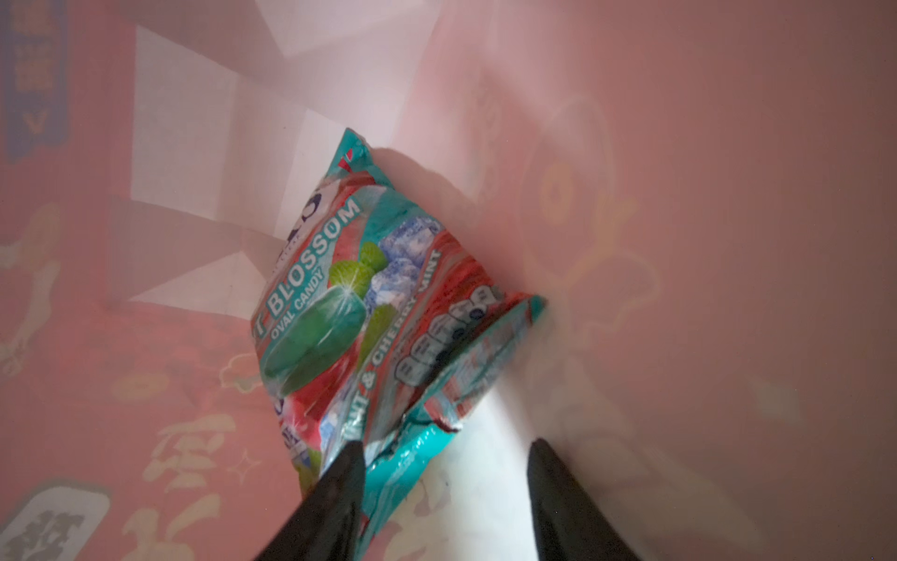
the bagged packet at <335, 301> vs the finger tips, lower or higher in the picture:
higher
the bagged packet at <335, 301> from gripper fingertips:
82 mm
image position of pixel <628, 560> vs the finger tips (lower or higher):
lower
